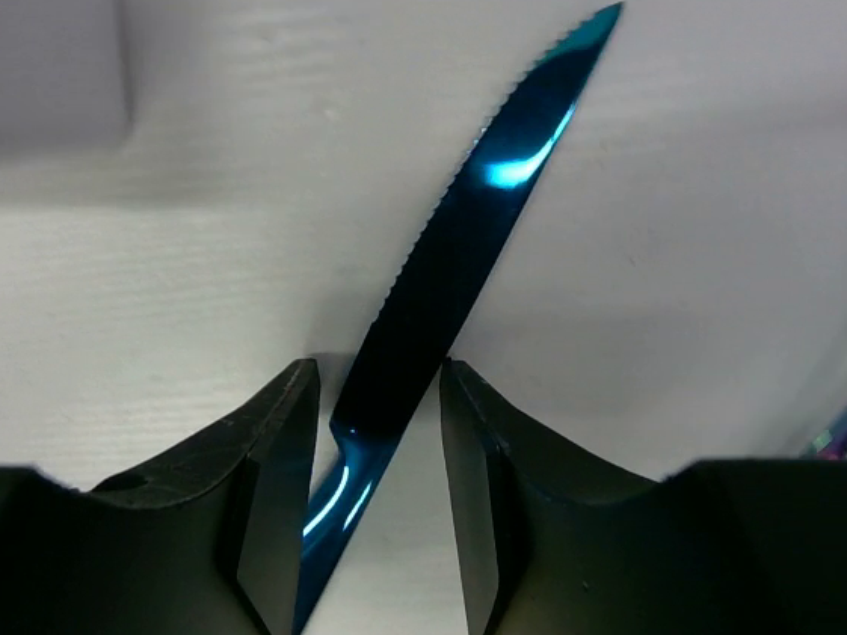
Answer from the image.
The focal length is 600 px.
Looking down the gripper's axis, the fingertips are behind the blue knife seen at (x=450, y=261) by 1.7 cm.
